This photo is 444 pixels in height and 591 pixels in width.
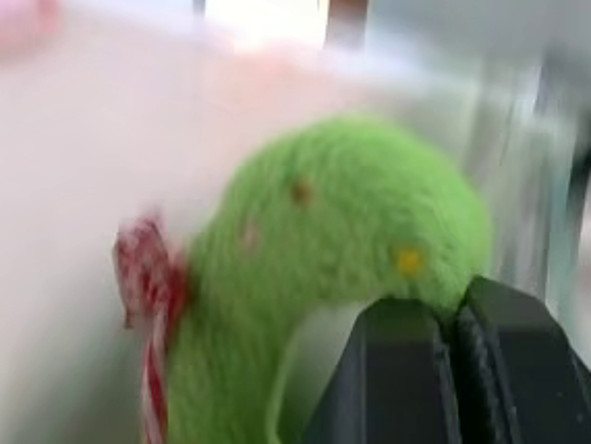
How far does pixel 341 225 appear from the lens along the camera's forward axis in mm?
95

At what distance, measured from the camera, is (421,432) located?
6.3 centimetres

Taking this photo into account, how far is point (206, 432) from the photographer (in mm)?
127

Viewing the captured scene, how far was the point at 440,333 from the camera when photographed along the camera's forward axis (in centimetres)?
8.3

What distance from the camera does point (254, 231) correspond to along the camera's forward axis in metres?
0.12

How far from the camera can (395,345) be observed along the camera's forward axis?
7.5 cm

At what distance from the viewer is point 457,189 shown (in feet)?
0.31

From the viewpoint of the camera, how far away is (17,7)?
0.69 metres

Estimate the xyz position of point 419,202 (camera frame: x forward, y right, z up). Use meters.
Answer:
(0.091, 0.014, 0.002)

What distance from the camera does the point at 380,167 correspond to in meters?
0.09
